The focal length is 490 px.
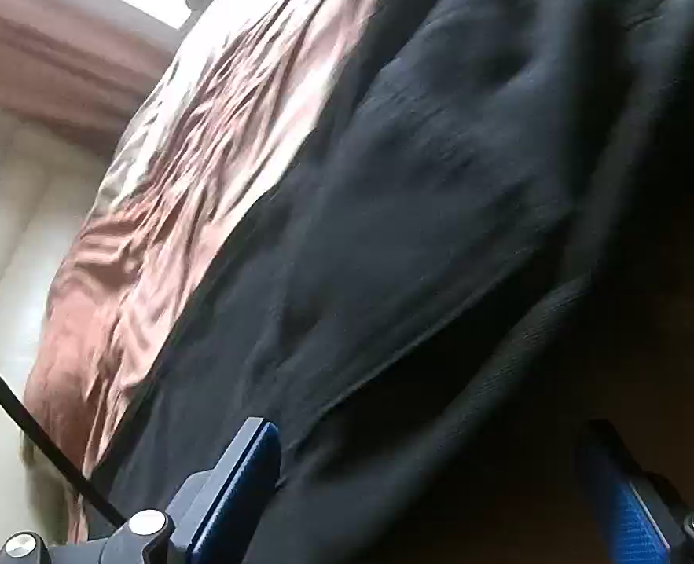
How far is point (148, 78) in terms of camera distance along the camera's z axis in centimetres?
154.3

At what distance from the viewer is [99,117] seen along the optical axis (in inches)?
64.12

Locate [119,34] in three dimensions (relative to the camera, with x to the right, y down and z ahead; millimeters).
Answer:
(-838, -862, 1457)

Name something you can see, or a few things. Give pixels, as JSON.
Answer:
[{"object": "pants", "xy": [472, 159]}]

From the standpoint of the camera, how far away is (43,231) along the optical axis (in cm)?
151.7

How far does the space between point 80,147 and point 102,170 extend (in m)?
0.140

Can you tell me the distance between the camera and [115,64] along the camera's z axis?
147.1cm

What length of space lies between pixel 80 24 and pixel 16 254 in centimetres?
80.4

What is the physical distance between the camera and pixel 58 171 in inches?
66.97

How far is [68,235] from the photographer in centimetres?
156.8

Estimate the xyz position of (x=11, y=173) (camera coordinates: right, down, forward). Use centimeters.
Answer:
(-132.8, -42.5, 156.6)

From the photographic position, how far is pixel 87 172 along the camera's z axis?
1782 mm

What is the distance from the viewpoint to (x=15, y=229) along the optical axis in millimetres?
1451
